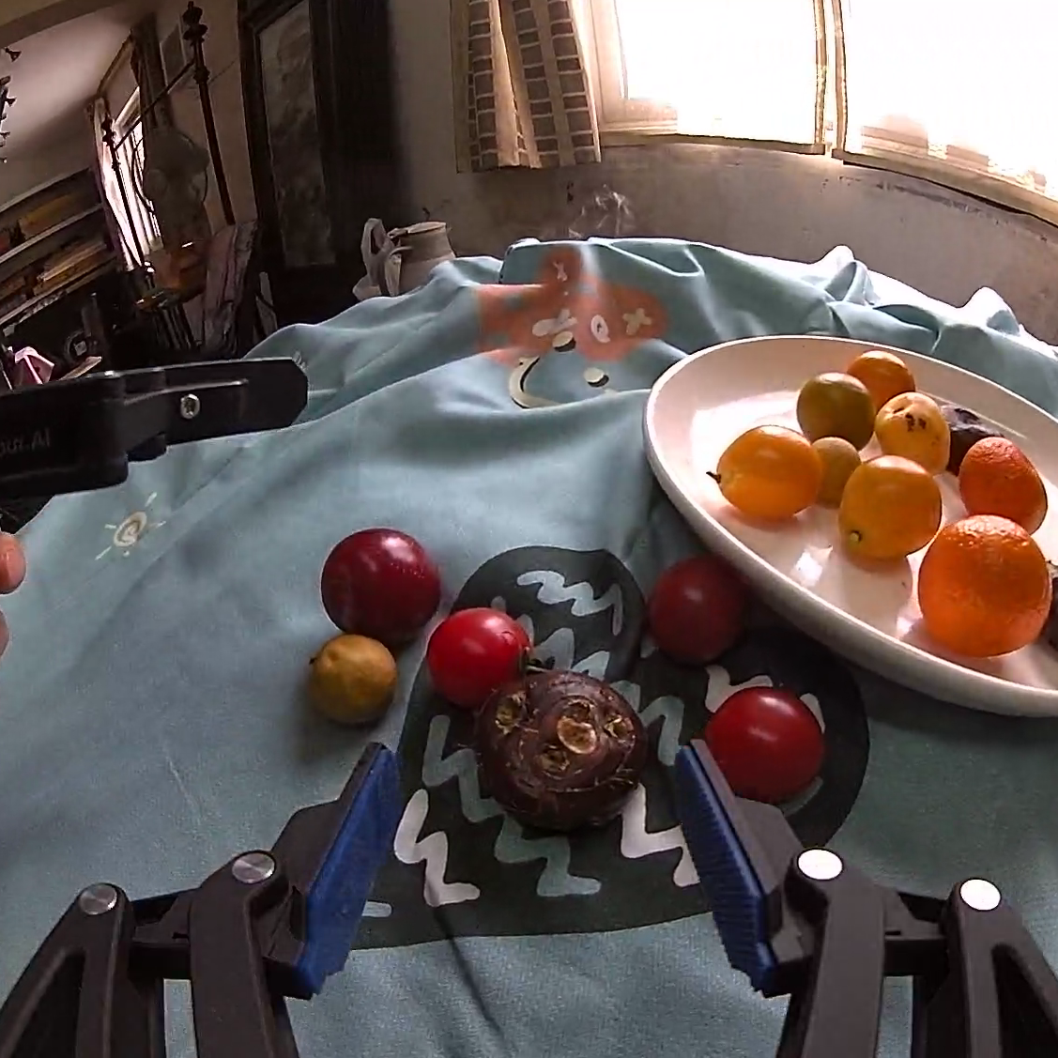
Input: In the camera image, which way should you not move to go from the dark red plum toward the dark brown knobbly fruit at x=562, y=751, right or left?
Output: left
Input: Sliding the white oval plate at x=722, y=394 straight sideways out of the frame, which way is the longer trip, left or right?
Output: left
Input: Suppose the dark brown knobbly fruit at x=562, y=751 gets towed away from the dark red plum. Which side of the dark brown knobbly fruit at x=562, y=751 is at the back, left or right?
Output: left
Input: On which side should I place a label so it stays clear of the white oval plate at x=722, y=394, left or right?
Output: left
